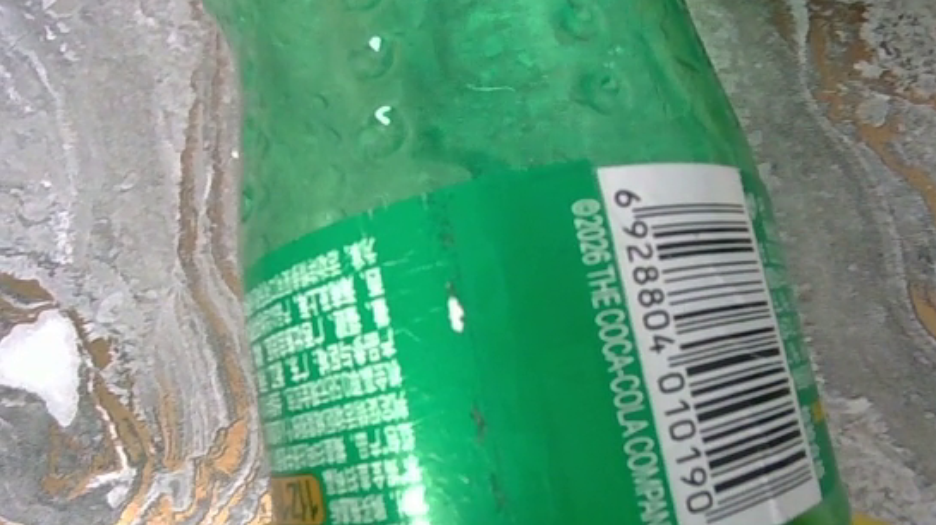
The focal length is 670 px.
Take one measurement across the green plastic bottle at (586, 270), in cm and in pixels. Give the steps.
Actual size: about 5.4 cm
Edge pixels: (248, 326), (775, 239)
Size in the image = sqrt((775 - 248)^2 + (326 - 239)^2) = 534 px
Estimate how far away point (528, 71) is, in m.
0.06
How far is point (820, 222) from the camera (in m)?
0.11
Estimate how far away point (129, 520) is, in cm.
11.8
